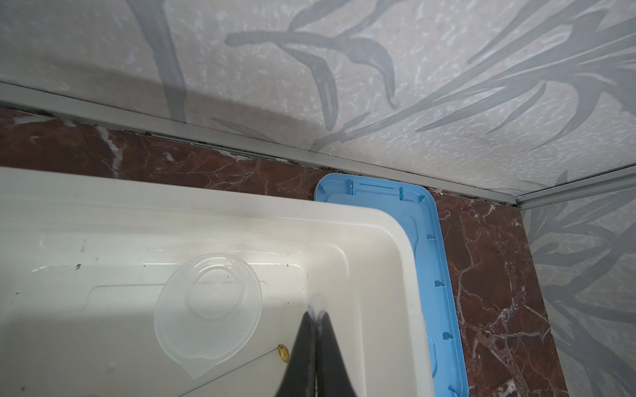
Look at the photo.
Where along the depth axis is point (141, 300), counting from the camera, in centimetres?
23.0 centimetres
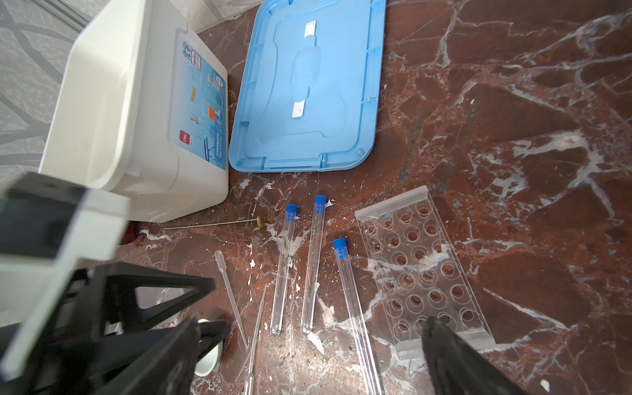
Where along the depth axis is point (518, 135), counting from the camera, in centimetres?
22.2 centimetres
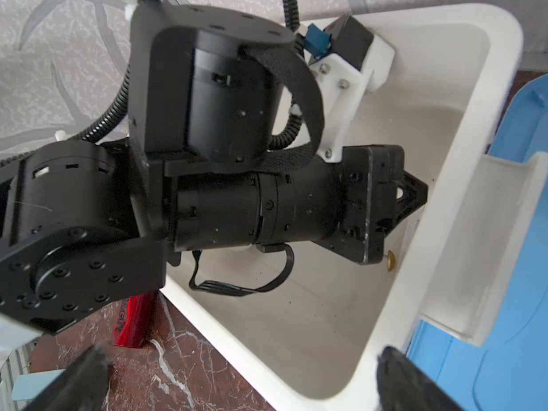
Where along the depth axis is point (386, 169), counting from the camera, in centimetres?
18.0 centimetres
